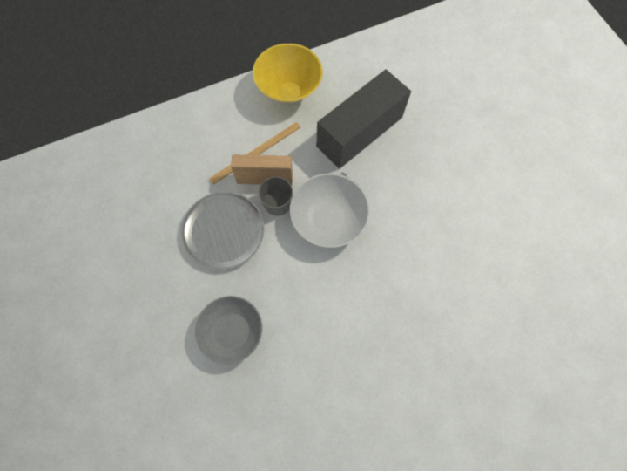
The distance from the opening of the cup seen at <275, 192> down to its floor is 48 mm.
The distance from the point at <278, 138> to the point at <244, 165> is 143 mm.
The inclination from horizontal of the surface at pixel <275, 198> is 0°.
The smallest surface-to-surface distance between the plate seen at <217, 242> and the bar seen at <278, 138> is 28 mm.
